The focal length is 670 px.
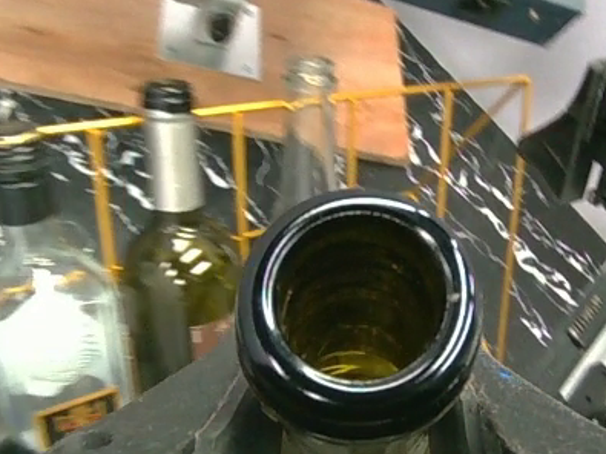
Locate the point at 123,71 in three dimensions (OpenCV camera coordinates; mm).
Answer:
(-163, -143, 627)

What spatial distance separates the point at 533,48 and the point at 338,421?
0.74 meters

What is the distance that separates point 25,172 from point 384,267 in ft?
0.90

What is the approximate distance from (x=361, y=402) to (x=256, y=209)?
0.55m

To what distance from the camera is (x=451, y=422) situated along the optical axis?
0.09 metres

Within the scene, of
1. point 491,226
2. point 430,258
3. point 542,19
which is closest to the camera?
point 430,258

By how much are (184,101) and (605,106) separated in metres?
0.25

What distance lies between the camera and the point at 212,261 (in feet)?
1.29

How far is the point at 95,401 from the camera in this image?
0.37m

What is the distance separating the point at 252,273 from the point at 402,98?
2.220 feet

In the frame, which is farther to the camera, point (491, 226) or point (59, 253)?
point (491, 226)

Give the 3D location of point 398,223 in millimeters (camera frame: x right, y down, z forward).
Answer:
(13, -1, 92)

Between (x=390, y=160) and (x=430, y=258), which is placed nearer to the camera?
(x=430, y=258)

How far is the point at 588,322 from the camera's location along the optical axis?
27.97 inches

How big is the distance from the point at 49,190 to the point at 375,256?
0.923 feet

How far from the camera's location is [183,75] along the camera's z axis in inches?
25.46

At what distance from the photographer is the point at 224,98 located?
65.3 cm

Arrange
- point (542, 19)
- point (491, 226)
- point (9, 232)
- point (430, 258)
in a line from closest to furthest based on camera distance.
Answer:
point (430, 258) < point (9, 232) < point (542, 19) < point (491, 226)

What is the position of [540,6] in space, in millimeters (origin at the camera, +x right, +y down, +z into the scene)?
(155, -143, 419)

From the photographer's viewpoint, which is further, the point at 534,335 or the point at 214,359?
the point at 534,335

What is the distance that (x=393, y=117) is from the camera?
0.72 metres

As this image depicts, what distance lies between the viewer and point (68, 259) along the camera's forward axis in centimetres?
36.1

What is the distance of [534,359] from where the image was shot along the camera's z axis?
26.02 inches
